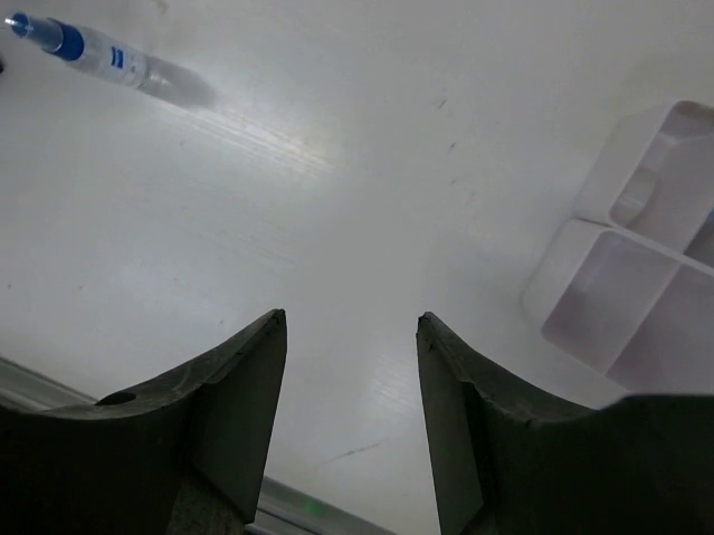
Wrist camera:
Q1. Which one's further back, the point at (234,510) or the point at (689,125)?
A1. The point at (689,125).

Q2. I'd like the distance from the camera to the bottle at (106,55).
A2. 12.5 inches.

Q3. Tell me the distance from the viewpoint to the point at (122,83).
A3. 14.0 inches.

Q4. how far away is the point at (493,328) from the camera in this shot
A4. 15.6 inches.

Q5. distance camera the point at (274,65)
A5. 14.7 inches.

